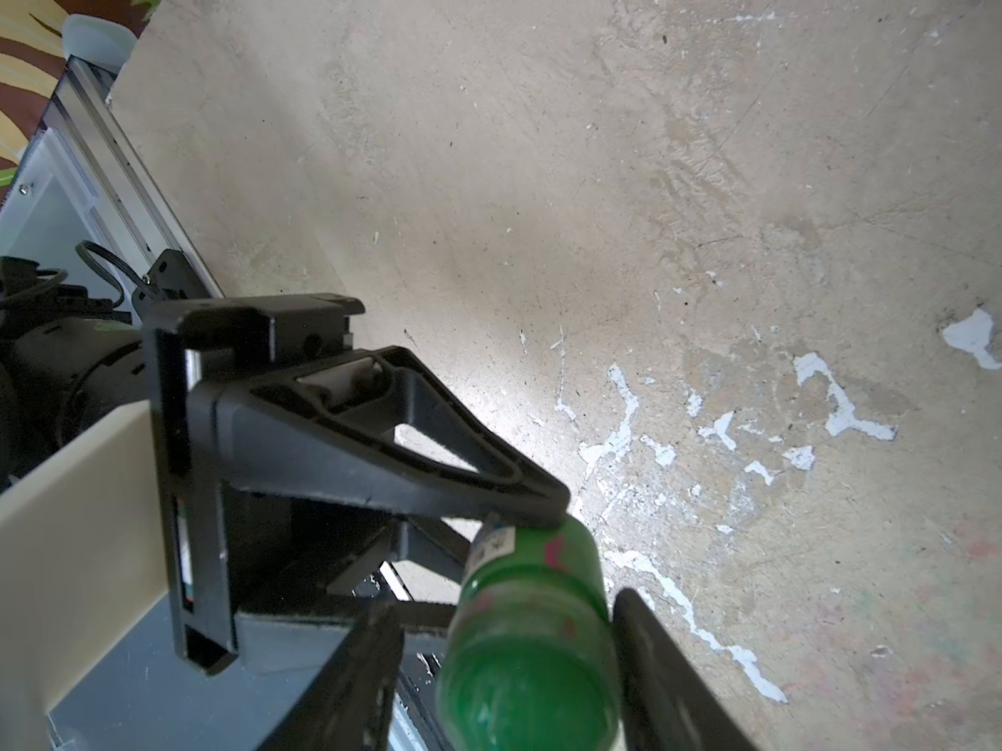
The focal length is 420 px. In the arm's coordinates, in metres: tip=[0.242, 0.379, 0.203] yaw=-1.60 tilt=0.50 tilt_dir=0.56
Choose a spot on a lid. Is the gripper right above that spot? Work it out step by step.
Lid: at (529, 683)
Going straight down, the gripper lands at: (505, 615)
Offset right in the image ~ 0.011 m
Offset up in the image ~ 0.001 m
Image right, in the arm's axes = (cos(yaw), sin(yaw)) = (cos(-1.60), sin(-1.60)) = (-0.029, -1.000)
Image up, in the arm's axes = (-sin(yaw), cos(yaw)) = (1.000, -0.029)
Move = offset right * image right + offset up * image up = 0.011 * (-0.029, -1.000) + 0.001 * (1.000, -0.029) = (0.001, -0.011) m
Target = tip + move = (0.242, 0.379) + (0.001, -0.011) = (0.243, 0.368) m
Distance to move = sqrt(0.001**2 + (-0.011)**2) = 0.011 m
Lined up (within 0.02 m)? 0.011 < 0.02, so yes
